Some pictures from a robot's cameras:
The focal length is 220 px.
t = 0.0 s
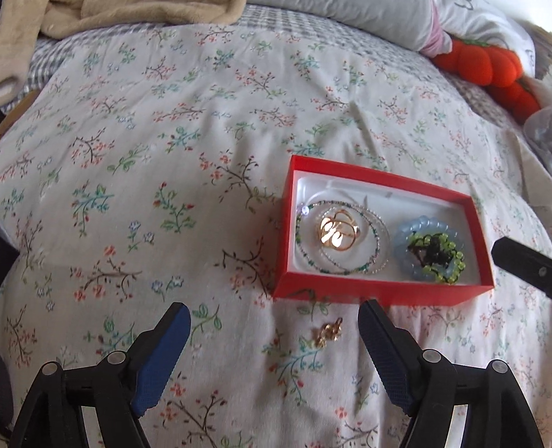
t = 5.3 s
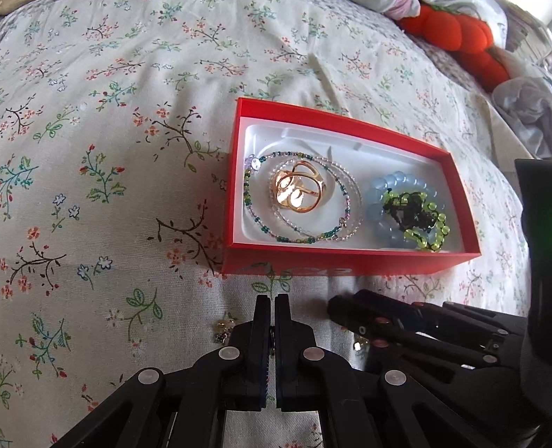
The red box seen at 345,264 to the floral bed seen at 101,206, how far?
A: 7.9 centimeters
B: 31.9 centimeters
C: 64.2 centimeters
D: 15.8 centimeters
D
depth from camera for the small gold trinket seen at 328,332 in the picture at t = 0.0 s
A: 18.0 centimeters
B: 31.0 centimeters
A
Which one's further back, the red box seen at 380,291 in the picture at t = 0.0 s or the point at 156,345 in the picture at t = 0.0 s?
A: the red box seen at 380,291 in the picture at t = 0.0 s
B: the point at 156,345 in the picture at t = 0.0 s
A
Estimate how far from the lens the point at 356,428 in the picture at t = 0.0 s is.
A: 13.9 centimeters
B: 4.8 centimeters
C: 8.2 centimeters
A
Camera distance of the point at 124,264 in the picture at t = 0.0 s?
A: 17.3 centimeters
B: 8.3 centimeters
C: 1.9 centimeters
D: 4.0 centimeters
A
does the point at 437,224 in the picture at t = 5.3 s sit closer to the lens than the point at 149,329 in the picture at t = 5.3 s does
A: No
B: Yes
A
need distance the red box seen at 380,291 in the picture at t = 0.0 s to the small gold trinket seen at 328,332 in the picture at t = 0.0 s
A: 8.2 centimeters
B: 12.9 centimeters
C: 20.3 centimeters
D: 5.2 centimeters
D
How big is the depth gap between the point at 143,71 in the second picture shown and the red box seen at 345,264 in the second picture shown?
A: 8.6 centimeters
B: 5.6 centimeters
B
